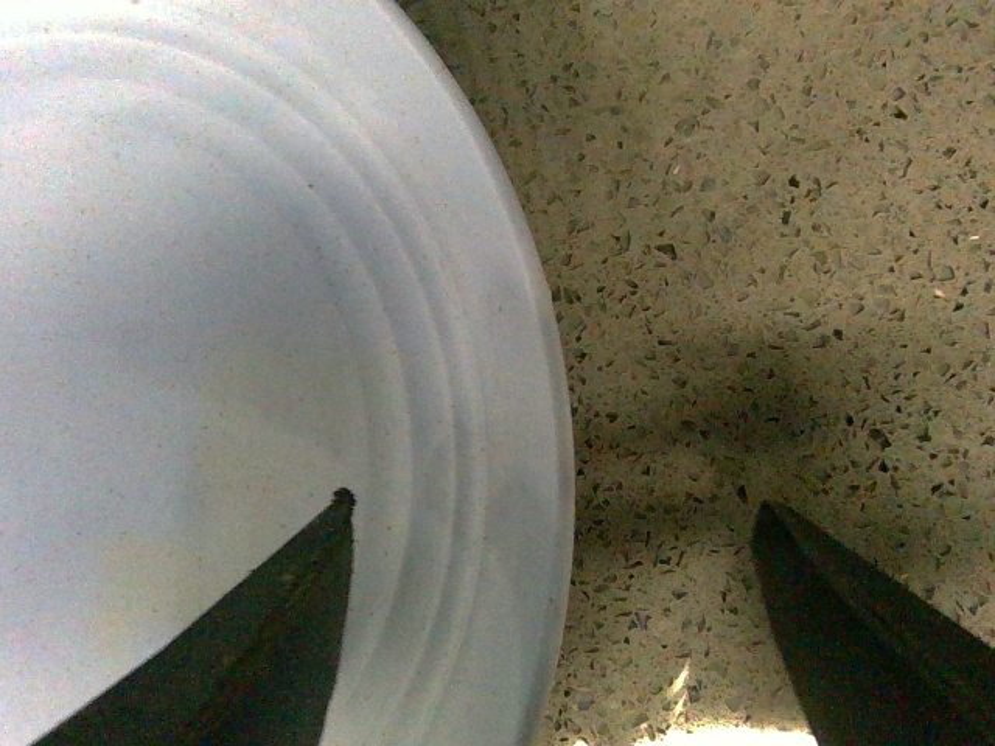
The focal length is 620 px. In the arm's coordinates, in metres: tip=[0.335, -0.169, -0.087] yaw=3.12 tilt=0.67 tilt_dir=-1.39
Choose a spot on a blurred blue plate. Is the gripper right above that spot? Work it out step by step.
Blurred blue plate: pixel (235, 311)
Spot straight below the gripper: (546, 519)
Error right in the image ≈ -0.061 m
Error up in the image ≈ 0.038 m
Image right, in the arm's axes = (cos(yaw), sin(yaw)) = (cos(3.12), sin(3.12)) = (-1.000, 0.022)
Image up, in the arm's axes = (-sin(yaw), cos(yaw)) = (-0.022, -1.000)
Move = error right × image right + error up × image up = -0.061 × (-1.000, 0.022) + 0.038 × (-0.022, -1.000) = (0.060, -0.039) m
New position = tip + move = (0.335, -0.169) + (0.060, -0.039) = (0.395, -0.208) m
Length of the move = √(0.060² + (-0.039)²) = 0.072 m
Lined up (within 0.02 m)? 0.072 ≥ 0.02, so no
